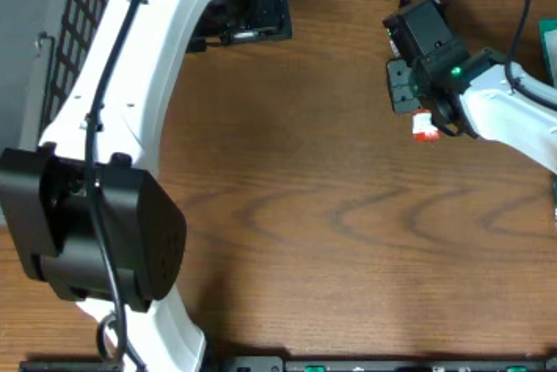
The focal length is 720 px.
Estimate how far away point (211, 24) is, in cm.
69.0
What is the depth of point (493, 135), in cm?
65.8
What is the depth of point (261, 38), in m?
0.716
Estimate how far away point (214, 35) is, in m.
0.698
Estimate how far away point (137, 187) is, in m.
0.428
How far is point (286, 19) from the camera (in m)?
0.724
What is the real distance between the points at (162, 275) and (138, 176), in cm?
9.5
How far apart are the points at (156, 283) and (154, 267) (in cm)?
1.5
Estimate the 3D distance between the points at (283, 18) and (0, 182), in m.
0.347
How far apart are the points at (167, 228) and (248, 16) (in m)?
0.273
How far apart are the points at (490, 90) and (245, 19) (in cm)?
24.7
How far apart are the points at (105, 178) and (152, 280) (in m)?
0.085
